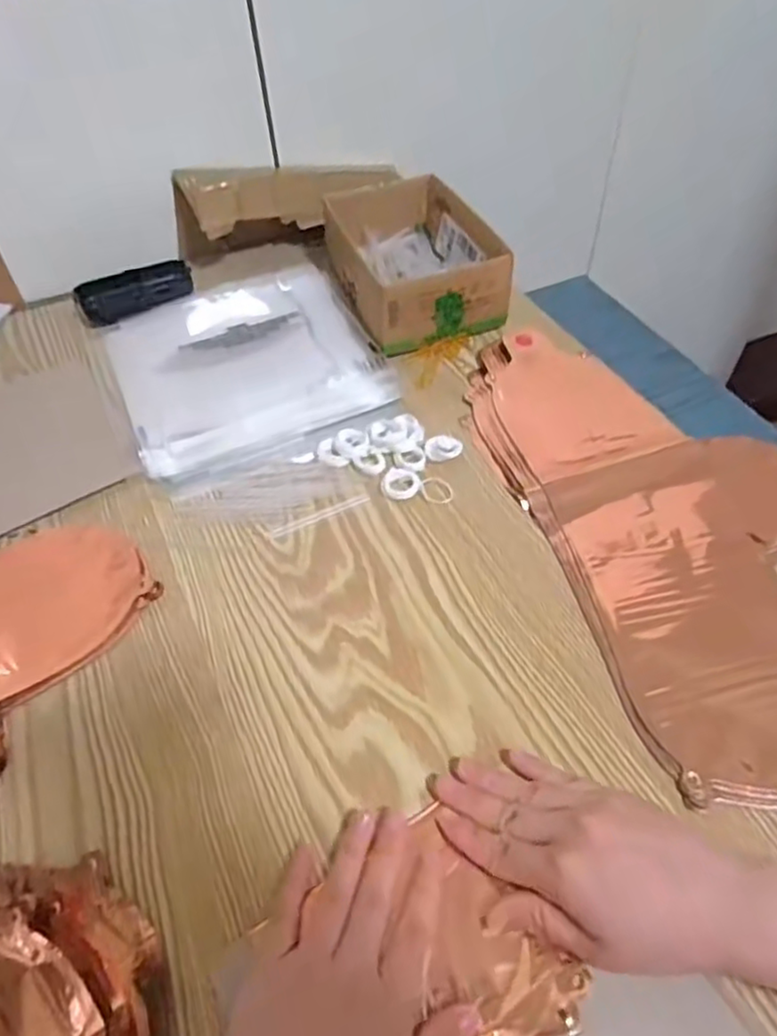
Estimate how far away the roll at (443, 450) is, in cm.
51.1
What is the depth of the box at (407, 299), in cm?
62.5
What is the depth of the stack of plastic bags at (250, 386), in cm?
58.1
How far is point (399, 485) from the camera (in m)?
0.485
